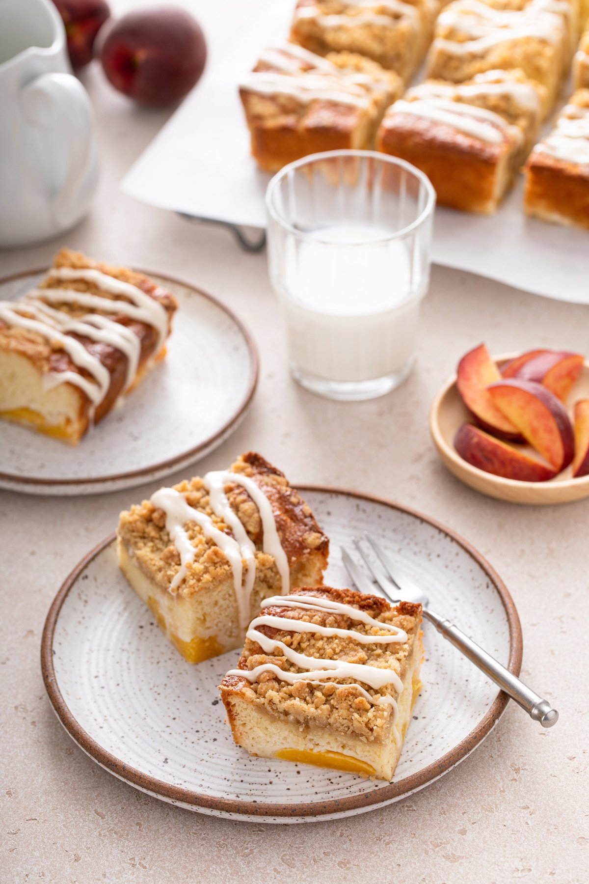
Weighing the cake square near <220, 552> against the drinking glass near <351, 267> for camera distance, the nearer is the cake square.
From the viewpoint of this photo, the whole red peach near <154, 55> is 0.955 meters away.
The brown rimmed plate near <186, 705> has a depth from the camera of 0.601 meters.
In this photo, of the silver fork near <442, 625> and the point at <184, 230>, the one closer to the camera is the silver fork near <442, 625>.
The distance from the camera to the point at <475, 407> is 0.706 meters.
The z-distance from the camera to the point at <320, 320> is 0.731 meters.
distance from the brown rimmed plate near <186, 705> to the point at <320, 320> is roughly 0.220 meters
